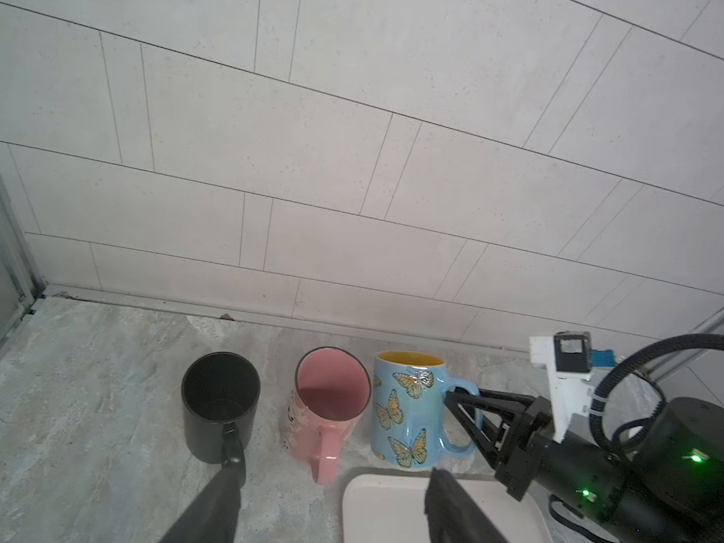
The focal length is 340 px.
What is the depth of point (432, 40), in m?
0.35
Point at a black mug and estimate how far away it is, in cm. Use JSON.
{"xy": [222, 384], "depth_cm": 40.7}
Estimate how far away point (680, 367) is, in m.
0.70
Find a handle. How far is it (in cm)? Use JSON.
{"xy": [329, 447], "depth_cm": 32.8}
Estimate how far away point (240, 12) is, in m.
0.33
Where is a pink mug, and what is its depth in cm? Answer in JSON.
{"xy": [333, 386], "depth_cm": 41.8}
